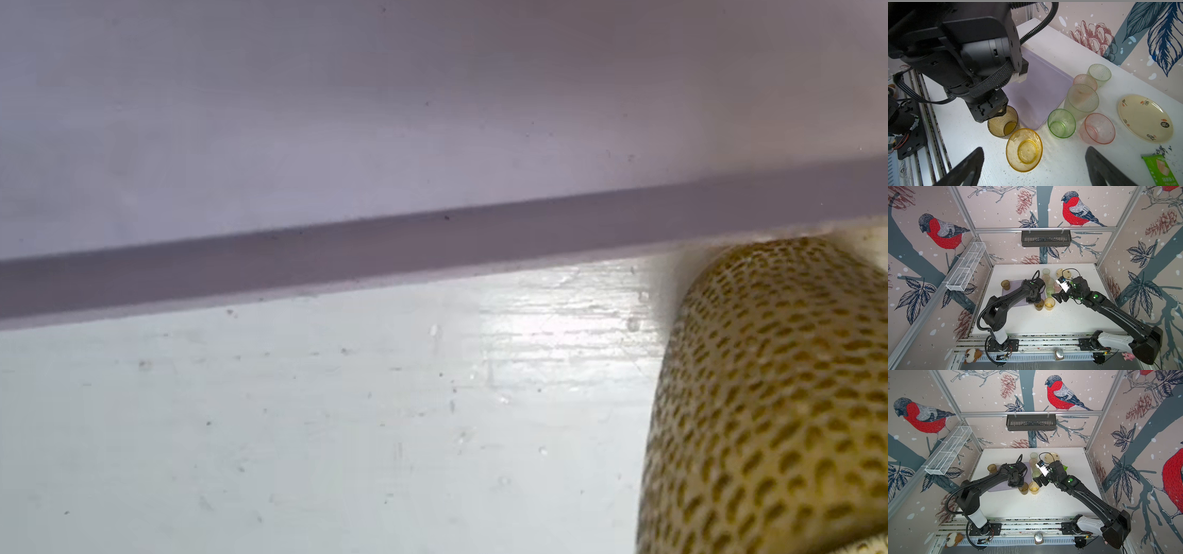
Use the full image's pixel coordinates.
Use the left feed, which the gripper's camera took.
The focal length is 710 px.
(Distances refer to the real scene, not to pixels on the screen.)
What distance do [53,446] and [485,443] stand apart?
0.105m

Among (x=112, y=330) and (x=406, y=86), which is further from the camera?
(x=112, y=330)

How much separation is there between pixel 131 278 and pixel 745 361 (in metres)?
0.133

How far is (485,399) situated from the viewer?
18.5cm

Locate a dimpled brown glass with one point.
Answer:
(843, 416)

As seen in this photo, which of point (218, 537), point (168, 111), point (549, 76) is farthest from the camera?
point (218, 537)

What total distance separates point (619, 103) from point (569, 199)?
0.073 ft

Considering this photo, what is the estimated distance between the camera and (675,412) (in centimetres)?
11.5

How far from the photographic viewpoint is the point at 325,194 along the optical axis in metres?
0.164

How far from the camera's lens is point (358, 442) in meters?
0.198

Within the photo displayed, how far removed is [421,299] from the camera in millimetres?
177

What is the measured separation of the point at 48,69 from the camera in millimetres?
167

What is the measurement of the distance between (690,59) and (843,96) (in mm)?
33

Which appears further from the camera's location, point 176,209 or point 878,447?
point 176,209

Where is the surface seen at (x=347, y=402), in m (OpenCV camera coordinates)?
(-0.021, 0.028, 0.193)

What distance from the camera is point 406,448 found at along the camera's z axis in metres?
0.196

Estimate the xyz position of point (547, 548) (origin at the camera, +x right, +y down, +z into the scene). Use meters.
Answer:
(0.030, 0.068, 0.201)

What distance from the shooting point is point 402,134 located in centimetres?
15.5
